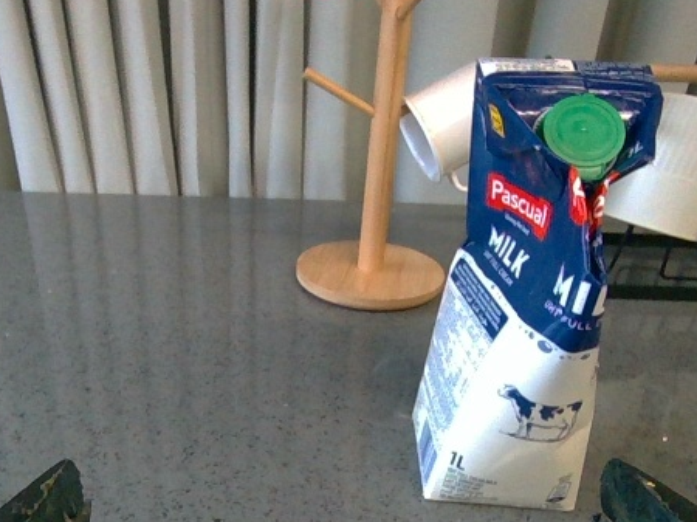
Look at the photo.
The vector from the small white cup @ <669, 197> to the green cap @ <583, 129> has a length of 29.1 centimetres.
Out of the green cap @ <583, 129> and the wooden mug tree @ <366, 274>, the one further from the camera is the wooden mug tree.
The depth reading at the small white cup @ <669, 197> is 45.9 centimetres.
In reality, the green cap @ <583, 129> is 3.1 centimetres wide.
